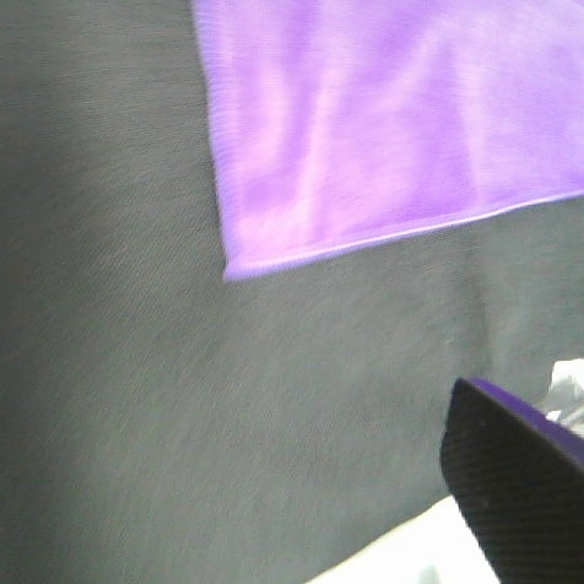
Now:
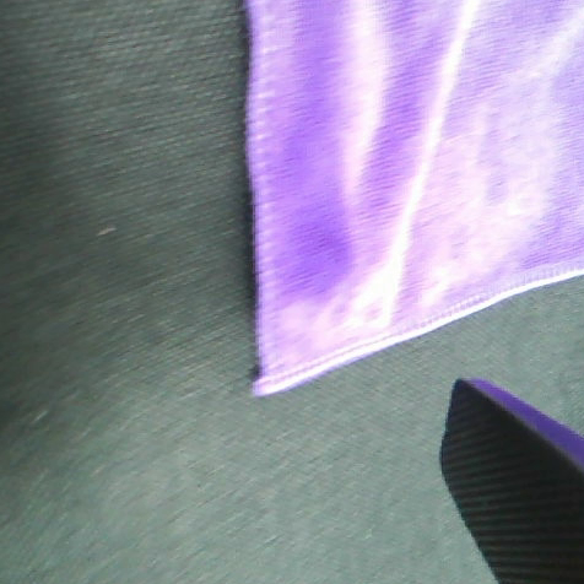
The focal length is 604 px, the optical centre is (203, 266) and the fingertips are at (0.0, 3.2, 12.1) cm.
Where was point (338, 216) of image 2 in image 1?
[266, 175]
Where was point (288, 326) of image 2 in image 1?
[242, 234]
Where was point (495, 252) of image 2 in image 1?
[376, 208]
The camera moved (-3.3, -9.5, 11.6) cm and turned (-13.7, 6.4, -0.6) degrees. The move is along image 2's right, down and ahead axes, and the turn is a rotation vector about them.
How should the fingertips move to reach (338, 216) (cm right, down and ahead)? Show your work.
Match in image 1: (266, 175)
Lens distortion: small
Without the rotation = (266, 175) rotated by (13.7, -6.4, 0.6) degrees = (202, 20)
Shift in y = 20 - 216 = -196 px
Pixels from centre = 20 - 266 = -246 px
Depth = (focal length · move down - pixels from centre · move ahead) / shift = (604 · (-9.5) - (-246) · 11.6) / (-196) = (-5738 - (-2853.6)) / (-196) = -2884.4 / (-196) = 14.7 cm
Right of the camera = (x - centre x) · depth / focal length = (338 - 203) · 14.7 / 604 = 3.3 cm
Down from the camera = (y - centre y) · depth / focal length = (216 - 266) · 14.7 / 604 = -1.2 cm
From the fingertips = (right, down, depth) - fingertips = (3.3, -1.2, 14.7) - (0.0, 3.2, 12.1) = (3.3, -4.4, 2.6) cm
Between the fingers? no
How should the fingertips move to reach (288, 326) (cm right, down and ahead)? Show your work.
Match in image 1: (242, 234)
Lens distortion: small
Without the rotation = (242, 234) rotated by (13.7, -6.4, 0.6) degrees = (175, 84)
Shift in y = 84 - 326 = -242 px
Pixels from centre = 84 - 266 = -182 px
Depth = (focal length · move down - pixels from centre · move ahead) / shift = (604 · (-9.5) - (-182) · 11.6) / (-242) = (-5738 - (-2111.2)) / (-242) = -3626.8 / (-242) = 15.0 cm
Right of the camera = (x - centre x) · depth / focal length = (288 - 203) · 15.0 / 604 = 2.1 cm
Down from the camera = (y - centre y) · depth / focal length = (326 - 266) · 15.0 / 604 = 1.5 cm
From the fingertips = (right, down, depth) - fingertips = (2.1, 1.5, 15.0) - (0.0, 3.2, 12.1) = (2.1, -1.7, 2.9) cm
Between the fingers? no
